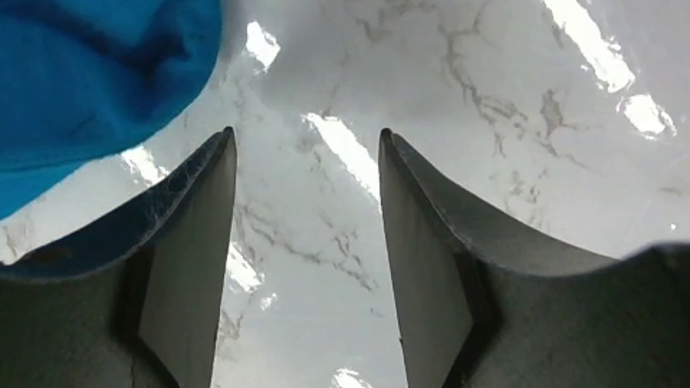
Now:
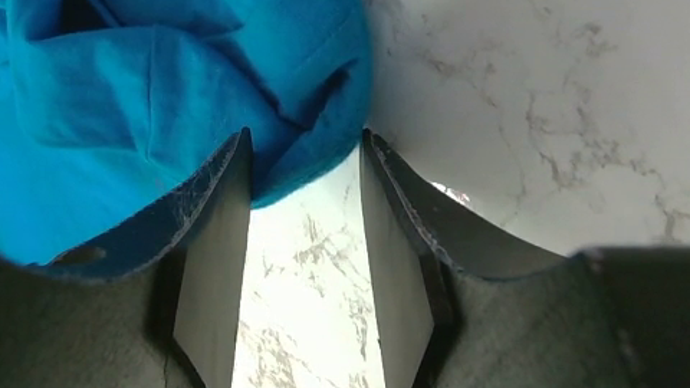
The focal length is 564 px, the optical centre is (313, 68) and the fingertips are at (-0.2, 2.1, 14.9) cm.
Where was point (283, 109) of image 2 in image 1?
[116, 50]
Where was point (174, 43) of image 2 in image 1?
out of view
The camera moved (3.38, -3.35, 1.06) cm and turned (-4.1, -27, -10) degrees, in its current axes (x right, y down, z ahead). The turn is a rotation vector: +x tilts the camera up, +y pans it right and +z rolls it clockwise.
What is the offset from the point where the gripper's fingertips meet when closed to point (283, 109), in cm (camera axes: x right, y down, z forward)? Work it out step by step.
Match in image 1: (116, 50)
Lens distortion: small
Corrected for the turn = (116, 50) rotated by (4.1, 27, 10) degrees = (398, 1)
Disparity in x = 398 - 283 = 115 px
Pixels from centre = 398 - 313 = 85 px
Depth = (focal length × move right - pixels from centre × move ahead) / disparity = (564 × 3.38 - 85 × 1.06) / 115 = (1906.32 - 90.1) / 115 = 1816.22 / 115 = 15.8 cm
Right of the camera = (x - centre x) × depth / focal length = (283 - 313) × 15.8 / 564 = -0.8 cm
Down from the camera = (y - centre y) × depth / focal length = (109 - 68) × 15.8 / 564 = 1.1 cm
From the fingertips = (right, down, depth) - fingertips = (-0.8, 1.1, 15.8) - (-0.2, 2.1, 14.9) = (-0.6, -1.0, 0.9) cm
Is that point where the fingertips would close? maybe
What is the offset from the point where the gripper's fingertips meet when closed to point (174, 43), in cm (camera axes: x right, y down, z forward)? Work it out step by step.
Match in image 1: out of view, so can't triangulate
Estimated depth ≈ 17.9 cm
Right of the camera = (x - centre x) × depth / focal length = (174 - 313) × 17.9 / 564 = -4.4 cm
Down from the camera = (y - centre y) × depth / focal length = (43 - 68) × 17.9 / 564 = -0.8 cm
From the fingertips = (right, down, depth) - fingertips = (-4.4, -0.8, 17.9) - (-0.2, 2.1, 14.9) = (-4.2, -2.9, 3.0) cm
Is that point where the fingertips would close? no
